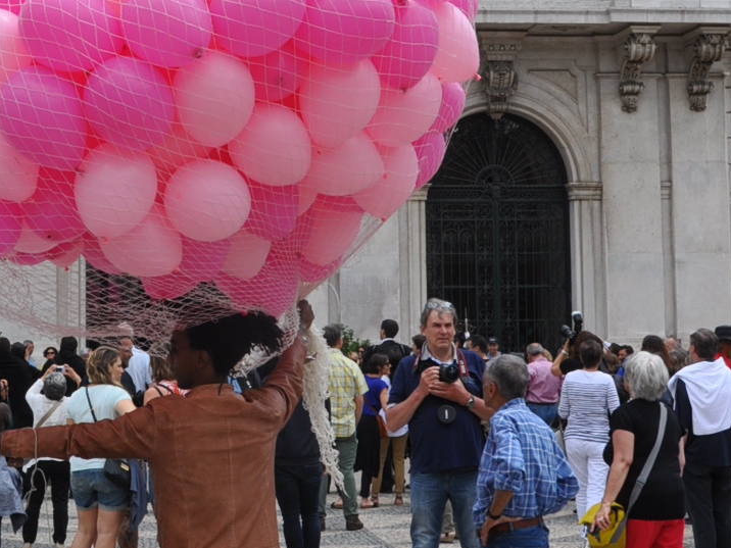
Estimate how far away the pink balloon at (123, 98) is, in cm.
549.6
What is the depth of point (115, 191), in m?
5.590
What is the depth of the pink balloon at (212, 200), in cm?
557.0
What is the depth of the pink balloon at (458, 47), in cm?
634.8
